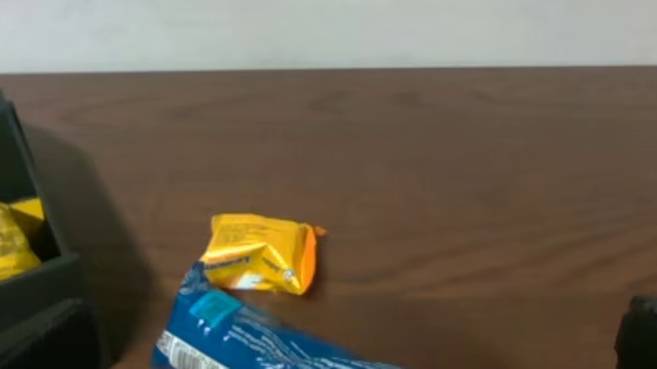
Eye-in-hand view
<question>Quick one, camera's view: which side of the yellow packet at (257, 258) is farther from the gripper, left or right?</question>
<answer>left</answer>
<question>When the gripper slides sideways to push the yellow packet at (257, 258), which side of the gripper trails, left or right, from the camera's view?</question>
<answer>right</answer>
